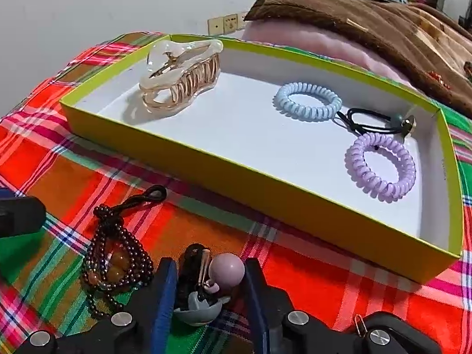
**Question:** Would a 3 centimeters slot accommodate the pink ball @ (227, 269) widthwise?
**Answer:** yes

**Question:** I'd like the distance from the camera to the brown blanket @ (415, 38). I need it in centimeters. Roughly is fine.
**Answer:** About 38 centimeters.

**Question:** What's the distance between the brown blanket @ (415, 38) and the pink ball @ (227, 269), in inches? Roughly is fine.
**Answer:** Approximately 25 inches.

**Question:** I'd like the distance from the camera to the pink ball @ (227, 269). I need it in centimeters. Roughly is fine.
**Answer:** Roughly 11 centimeters.

